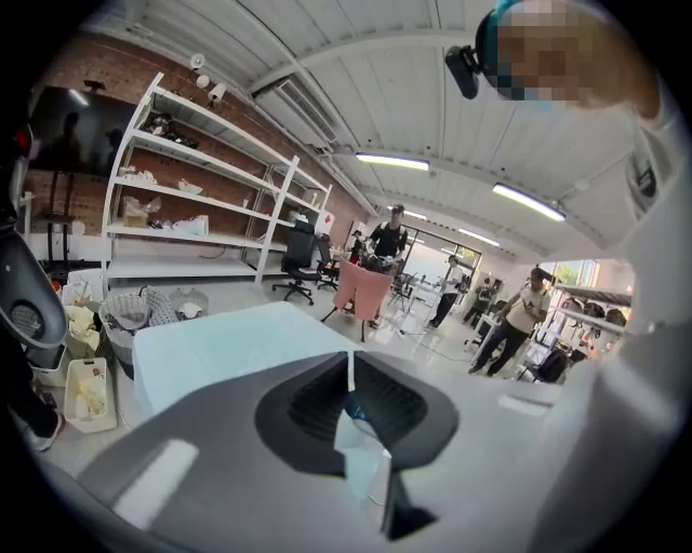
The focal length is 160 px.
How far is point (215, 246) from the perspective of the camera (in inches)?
79.62

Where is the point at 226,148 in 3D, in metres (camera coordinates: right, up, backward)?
(-1.623, 1.709, -1.559)

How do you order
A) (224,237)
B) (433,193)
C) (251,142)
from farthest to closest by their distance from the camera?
(433,193), (224,237), (251,142)

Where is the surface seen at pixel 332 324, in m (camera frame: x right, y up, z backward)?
(-0.188, -0.626, -2.010)

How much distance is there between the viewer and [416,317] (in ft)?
11.328

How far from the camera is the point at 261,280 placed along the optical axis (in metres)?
2.297

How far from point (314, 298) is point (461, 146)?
310.8 cm

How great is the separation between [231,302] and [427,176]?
12.411 ft

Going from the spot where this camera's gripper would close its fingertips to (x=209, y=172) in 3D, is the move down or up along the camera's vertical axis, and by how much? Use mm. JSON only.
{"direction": "up", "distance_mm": 1392}

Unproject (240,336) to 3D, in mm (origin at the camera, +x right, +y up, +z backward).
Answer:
(-330, -190, -435)

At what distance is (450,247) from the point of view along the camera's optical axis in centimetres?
433.6

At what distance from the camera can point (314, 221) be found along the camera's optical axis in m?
2.950

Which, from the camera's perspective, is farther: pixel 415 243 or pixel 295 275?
pixel 415 243

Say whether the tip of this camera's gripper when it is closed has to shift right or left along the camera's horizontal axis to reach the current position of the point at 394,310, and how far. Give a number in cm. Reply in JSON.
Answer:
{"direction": "right", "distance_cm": 99.0}

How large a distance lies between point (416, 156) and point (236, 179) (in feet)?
9.157

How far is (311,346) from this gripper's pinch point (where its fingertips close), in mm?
488

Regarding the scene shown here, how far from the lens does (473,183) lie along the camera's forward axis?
7.163 feet

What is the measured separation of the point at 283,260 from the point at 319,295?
3.068 ft

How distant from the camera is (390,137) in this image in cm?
204.3

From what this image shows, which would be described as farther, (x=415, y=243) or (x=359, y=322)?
(x=415, y=243)

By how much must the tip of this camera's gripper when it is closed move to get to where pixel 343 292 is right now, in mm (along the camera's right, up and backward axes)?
(-53, -137, -1709)

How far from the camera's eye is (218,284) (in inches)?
70.26

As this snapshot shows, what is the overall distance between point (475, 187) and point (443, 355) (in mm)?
2910

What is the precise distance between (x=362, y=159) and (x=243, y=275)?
8.808 ft

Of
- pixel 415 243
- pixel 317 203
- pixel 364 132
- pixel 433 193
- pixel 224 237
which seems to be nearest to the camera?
pixel 224 237

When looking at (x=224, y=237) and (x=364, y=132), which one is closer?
(x=224, y=237)

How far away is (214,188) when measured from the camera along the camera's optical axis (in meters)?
1.689
